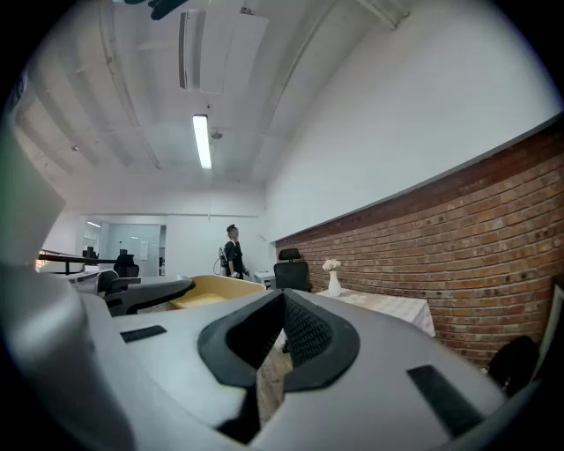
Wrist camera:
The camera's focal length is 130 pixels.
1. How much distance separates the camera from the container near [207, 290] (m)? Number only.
0.22
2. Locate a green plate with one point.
Green plate not found.
